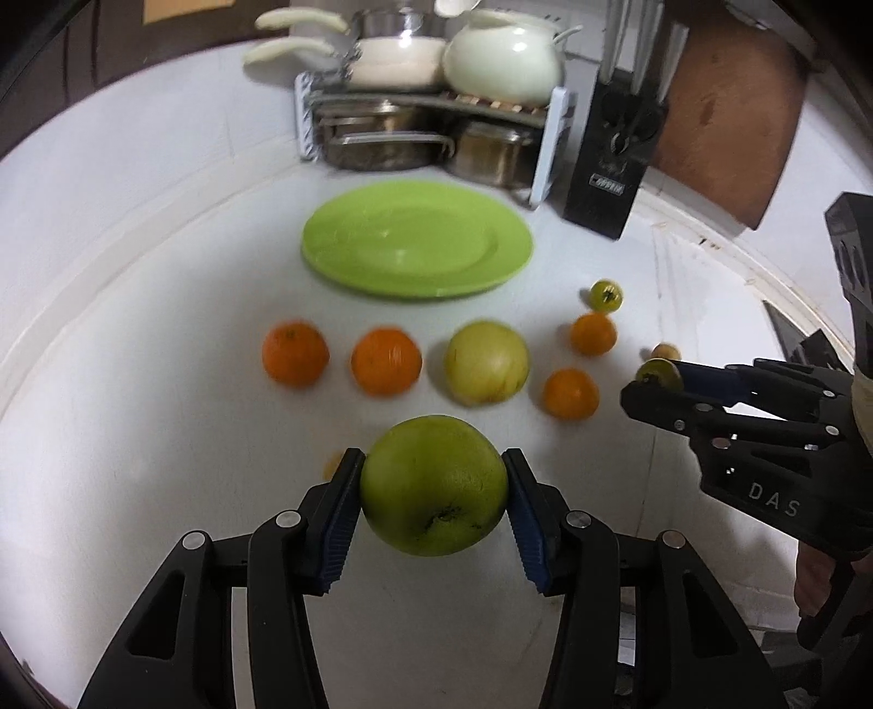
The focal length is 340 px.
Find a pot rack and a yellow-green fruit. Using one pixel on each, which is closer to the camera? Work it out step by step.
Pot rack: at (544, 150), depth ≈ 30.7 cm
Yellow-green fruit: at (486, 363), depth ≈ 17.3 cm
Compare the depths: 17.3 < 30.7
Closer to the camera: yellow-green fruit
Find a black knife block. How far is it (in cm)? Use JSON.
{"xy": [614, 164], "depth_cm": 30.3}
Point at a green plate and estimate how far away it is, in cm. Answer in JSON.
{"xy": [418, 240], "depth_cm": 30.7}
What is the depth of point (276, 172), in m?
0.439
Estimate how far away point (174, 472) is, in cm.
15.6
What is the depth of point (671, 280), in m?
0.332
